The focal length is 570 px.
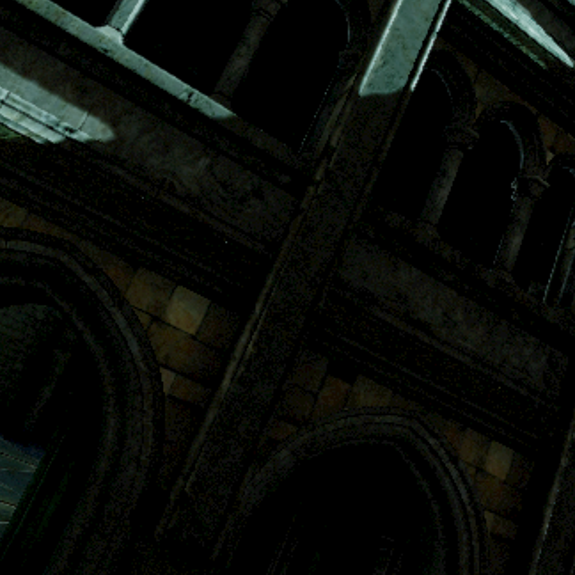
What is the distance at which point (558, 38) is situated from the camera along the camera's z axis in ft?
24.9

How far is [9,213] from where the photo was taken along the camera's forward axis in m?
3.84

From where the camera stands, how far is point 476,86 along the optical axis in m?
5.53

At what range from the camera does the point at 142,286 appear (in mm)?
4148

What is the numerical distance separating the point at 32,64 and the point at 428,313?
3701 millimetres

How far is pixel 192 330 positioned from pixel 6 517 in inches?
397

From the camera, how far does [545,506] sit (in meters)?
5.12

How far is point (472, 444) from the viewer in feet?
17.0

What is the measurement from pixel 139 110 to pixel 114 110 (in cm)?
18

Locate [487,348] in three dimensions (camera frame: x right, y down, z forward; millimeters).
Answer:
(1836, 548, 5270)

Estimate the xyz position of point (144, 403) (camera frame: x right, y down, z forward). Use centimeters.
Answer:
(-104, 83, 417)

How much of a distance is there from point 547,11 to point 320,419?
6.51 m

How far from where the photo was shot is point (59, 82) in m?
3.97

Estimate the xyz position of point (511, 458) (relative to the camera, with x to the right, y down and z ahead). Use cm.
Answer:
(207, 157, 534)

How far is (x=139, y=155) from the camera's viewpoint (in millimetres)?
4158

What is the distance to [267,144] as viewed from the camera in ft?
14.3
